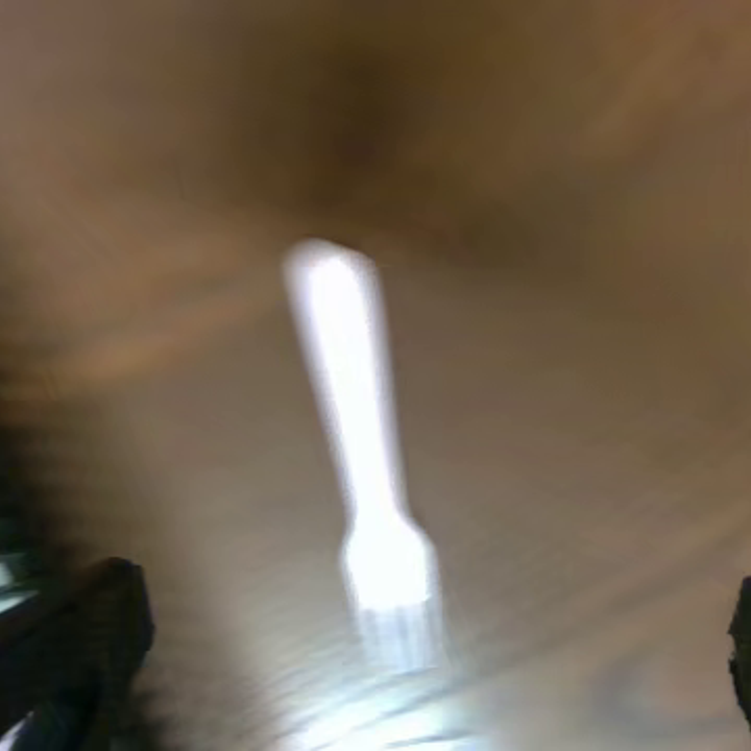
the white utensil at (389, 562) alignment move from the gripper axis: Left by 1.9 centimetres, then down by 10.2 centimetres.
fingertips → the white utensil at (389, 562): 16.8 centimetres.
